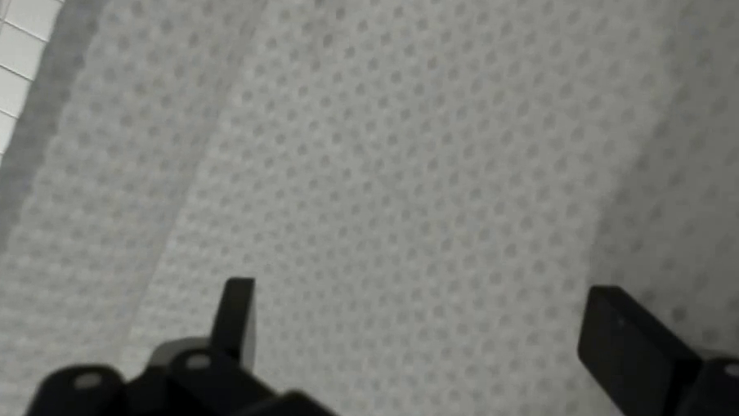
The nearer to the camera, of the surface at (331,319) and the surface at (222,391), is the surface at (222,391).
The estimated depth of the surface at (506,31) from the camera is 19.3 centimetres.
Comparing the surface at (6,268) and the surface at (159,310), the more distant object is the surface at (159,310).
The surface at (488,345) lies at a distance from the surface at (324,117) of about 9.3 centimetres.
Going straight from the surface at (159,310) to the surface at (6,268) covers 6.3 centimetres.
